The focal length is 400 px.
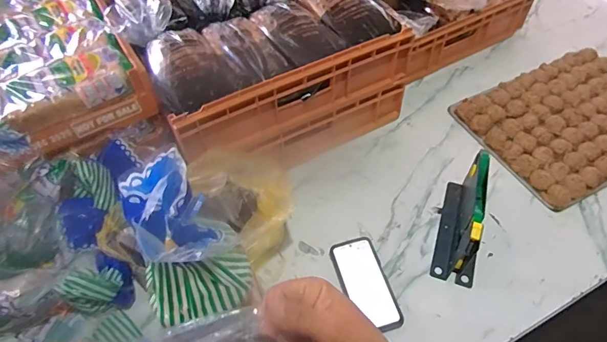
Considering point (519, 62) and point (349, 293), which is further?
point (519, 62)

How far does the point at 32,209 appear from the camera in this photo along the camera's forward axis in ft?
2.44

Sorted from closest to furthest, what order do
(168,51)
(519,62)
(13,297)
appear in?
(13,297), (168,51), (519,62)

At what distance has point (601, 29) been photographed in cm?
112.9

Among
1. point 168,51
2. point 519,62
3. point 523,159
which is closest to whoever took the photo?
point 168,51

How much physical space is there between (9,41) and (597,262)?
1.21 m

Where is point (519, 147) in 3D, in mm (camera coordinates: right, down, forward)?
(462, -50, 867)

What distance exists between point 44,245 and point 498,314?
812 millimetres

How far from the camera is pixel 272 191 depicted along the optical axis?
2.052ft

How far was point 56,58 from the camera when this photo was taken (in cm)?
78.7

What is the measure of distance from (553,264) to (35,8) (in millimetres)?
1183

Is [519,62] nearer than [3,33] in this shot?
No

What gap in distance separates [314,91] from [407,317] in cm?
43.1

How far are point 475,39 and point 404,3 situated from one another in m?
0.22

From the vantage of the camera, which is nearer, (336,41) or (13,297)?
(13,297)

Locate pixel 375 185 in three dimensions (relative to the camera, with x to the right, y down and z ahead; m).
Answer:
(0.151, 0.031, 0.849)

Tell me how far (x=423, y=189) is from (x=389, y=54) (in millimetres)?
281

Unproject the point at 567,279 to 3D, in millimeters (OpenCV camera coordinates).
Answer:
(459, 188, 705)

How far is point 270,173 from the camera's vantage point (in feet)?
2.08

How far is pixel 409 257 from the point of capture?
745mm

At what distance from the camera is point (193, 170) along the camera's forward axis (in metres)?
0.67

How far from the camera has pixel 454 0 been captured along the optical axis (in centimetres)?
101.8

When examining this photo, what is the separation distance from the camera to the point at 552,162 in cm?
83.9
